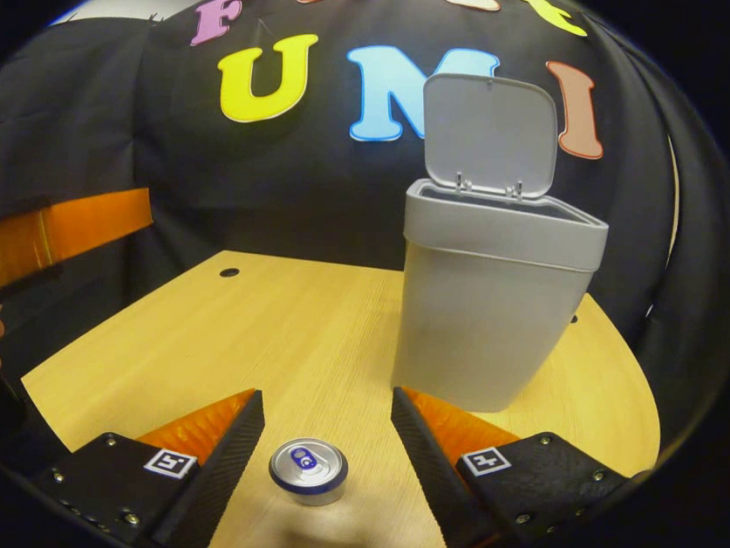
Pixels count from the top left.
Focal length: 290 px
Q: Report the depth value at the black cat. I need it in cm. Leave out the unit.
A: Black cat not found.
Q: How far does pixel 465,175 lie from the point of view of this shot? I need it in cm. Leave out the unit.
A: 34.7
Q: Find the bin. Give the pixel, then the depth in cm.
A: 494,302, 23.2 cm
